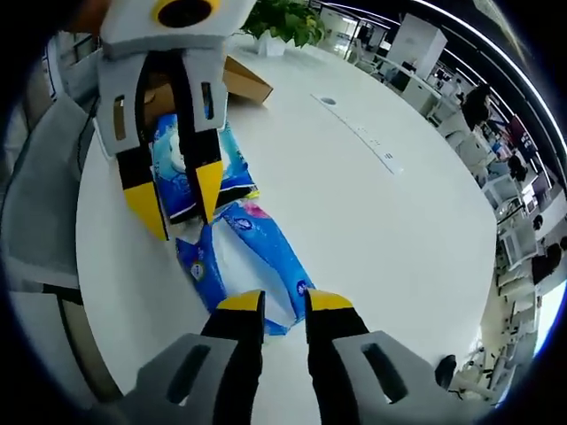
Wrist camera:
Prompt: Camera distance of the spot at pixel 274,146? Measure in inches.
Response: 11.5

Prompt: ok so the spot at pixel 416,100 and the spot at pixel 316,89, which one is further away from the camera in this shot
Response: spot at pixel 416,100

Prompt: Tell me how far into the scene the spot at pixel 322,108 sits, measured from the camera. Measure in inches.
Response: 15.3

